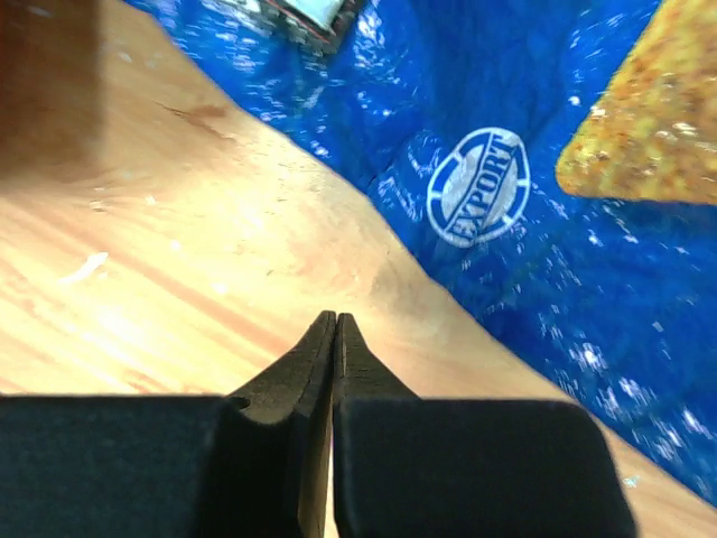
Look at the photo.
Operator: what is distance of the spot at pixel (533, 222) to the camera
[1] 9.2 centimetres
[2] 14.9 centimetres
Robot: 2
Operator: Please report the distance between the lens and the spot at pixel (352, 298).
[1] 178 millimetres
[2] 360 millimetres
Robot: 1
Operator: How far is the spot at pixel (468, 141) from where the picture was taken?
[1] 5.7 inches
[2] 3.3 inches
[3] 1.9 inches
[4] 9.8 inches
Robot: 1
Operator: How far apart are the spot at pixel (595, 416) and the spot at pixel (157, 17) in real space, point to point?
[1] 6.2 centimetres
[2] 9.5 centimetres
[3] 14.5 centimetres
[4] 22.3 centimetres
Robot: 4
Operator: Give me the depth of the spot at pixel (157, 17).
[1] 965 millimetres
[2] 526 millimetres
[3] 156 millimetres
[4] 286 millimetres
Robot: 3
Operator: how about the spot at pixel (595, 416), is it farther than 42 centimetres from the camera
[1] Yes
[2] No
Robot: 2
